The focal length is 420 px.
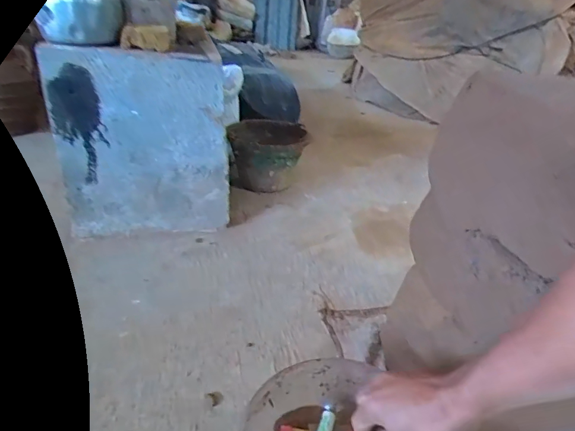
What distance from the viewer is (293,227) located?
1085 mm

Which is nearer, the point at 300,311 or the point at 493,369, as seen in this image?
the point at 493,369

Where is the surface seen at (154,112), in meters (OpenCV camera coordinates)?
(-0.282, -0.219, 0.886)

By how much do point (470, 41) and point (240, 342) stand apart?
174.2 cm

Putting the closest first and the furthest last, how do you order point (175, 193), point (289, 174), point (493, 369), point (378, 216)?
point (493, 369)
point (175, 193)
point (378, 216)
point (289, 174)

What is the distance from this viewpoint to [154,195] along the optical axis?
3.178 feet

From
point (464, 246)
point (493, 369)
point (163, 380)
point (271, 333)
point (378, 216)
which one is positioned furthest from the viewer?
point (378, 216)

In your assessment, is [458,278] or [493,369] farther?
[458,278]

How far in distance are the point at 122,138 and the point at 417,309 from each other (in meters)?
0.687

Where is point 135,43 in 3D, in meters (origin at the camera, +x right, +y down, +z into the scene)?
(-0.308, -0.349, 0.843)

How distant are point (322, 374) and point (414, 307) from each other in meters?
0.189

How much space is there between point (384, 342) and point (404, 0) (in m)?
1.808

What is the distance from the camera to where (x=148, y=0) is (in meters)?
0.874

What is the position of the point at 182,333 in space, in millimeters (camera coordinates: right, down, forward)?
(-188, 210, 741)

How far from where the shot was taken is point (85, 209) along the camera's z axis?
95.0 centimetres

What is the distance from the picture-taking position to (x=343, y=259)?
97.4cm

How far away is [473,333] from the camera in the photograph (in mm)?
513

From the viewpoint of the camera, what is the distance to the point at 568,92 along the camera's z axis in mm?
429

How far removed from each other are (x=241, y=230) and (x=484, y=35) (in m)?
1.490

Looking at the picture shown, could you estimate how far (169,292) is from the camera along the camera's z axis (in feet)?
2.790

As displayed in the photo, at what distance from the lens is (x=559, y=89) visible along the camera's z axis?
43.3 cm

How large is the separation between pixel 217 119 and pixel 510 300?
27.02 inches

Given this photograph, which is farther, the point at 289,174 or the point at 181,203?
the point at 289,174
